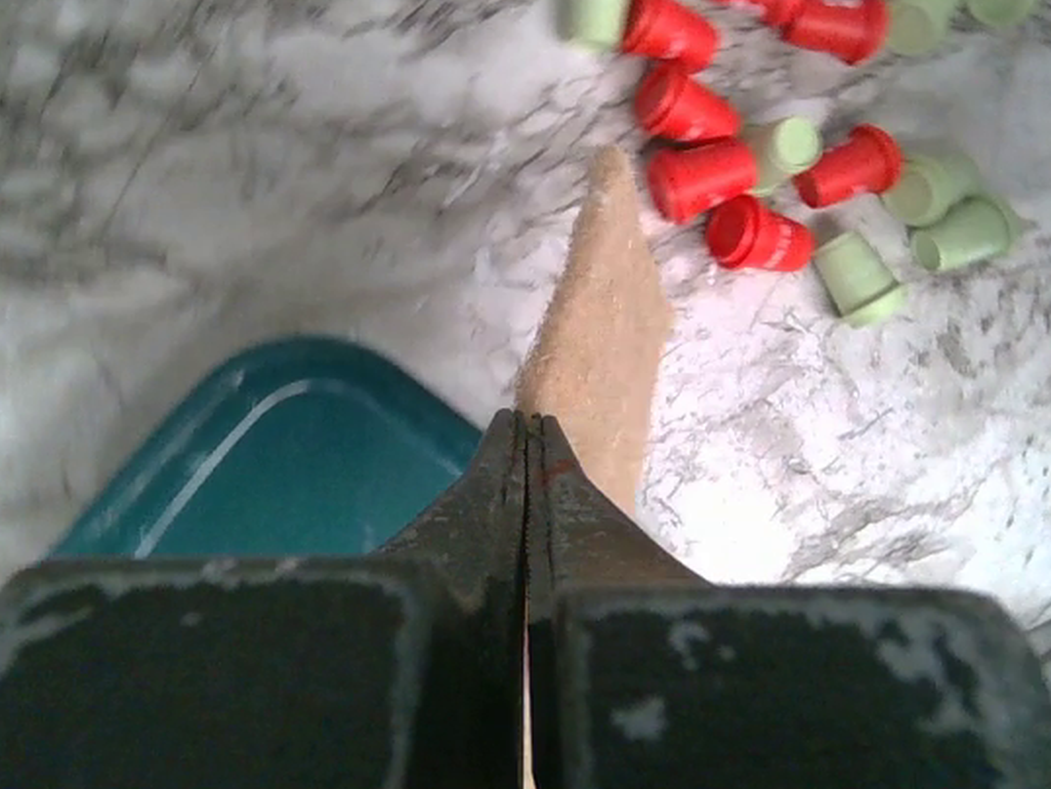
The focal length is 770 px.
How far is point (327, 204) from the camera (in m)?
0.33
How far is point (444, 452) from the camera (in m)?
0.33
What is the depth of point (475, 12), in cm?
35.5
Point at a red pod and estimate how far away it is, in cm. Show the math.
Position in the image: (864, 166)
Edges: (815, 207), (893, 140)
Apparent size = sqrt((893 - 815)^2 + (207 - 140)^2) = 103 px
Physical size: about 4.8 cm
Depth = focal length * physical size / apparent size = 770 * 4.8 / 103 = 35.9 cm
